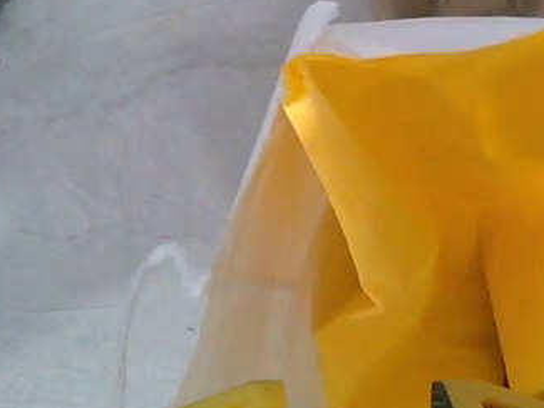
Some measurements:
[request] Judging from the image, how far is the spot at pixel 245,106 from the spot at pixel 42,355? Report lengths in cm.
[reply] Close to 21.5 cm.
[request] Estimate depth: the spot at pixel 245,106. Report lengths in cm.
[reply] Roughly 44.0 cm from the viewpoint.
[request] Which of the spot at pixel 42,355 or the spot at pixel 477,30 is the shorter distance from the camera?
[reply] The spot at pixel 477,30 is in front.
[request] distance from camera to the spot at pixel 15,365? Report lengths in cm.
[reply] Roughly 47.2 cm from the viewpoint.
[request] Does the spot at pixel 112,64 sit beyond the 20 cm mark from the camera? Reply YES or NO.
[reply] YES.
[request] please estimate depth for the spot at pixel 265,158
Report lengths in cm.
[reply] It's roughly 14.1 cm from the lens.
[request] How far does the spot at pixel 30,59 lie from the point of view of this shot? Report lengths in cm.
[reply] I'd say 51.2 cm.
